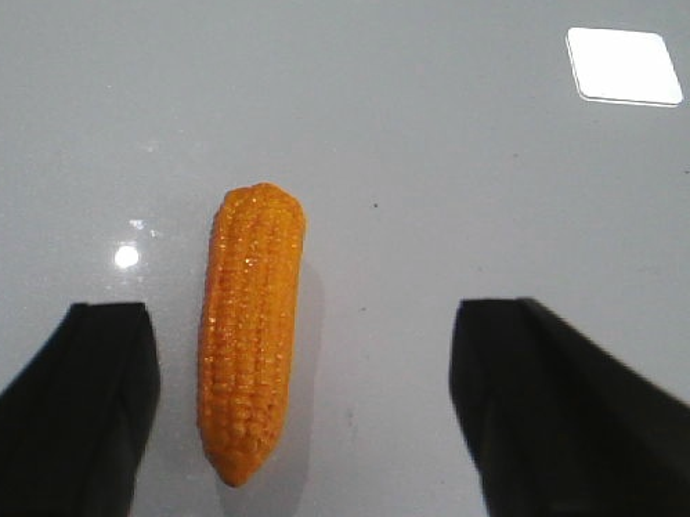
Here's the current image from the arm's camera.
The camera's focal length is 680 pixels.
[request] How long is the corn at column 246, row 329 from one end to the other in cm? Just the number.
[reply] 13.4
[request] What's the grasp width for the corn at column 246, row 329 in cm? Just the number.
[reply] 4.0
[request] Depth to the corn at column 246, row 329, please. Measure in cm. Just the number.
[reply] 29.0
